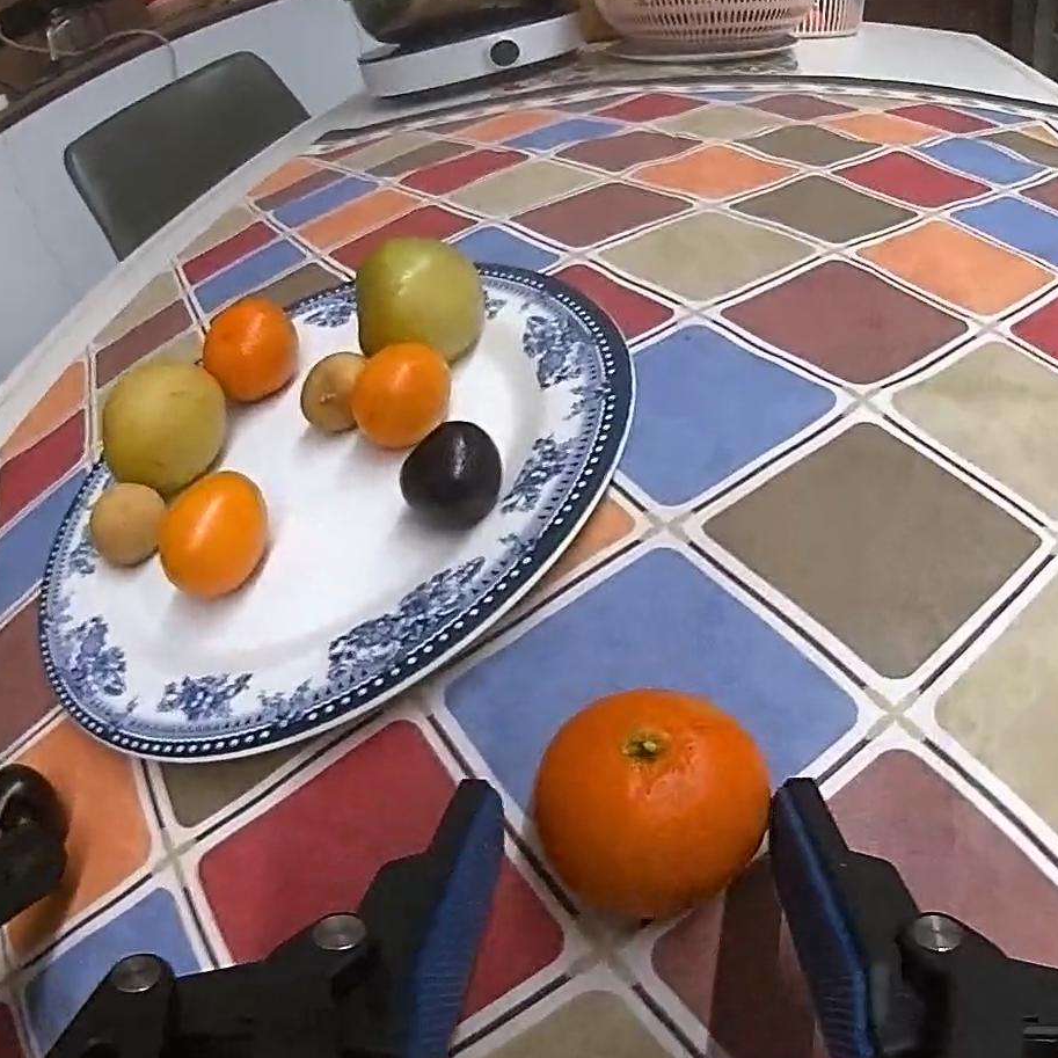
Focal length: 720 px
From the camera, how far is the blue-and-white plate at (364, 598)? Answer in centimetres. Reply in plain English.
The blue-and-white plate at (364, 598) lies at roughly 17.5 cm from the camera.
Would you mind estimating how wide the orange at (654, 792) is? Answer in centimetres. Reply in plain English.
In reality, the orange at (654, 792) is 3.9 cm wide.
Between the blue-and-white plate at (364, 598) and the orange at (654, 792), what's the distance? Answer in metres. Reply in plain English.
The blue-and-white plate at (364, 598) and the orange at (654, 792) sit about 0.104 m from each other.
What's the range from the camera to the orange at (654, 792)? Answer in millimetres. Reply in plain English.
The orange at (654, 792) lies at roughly 108 mm from the camera.
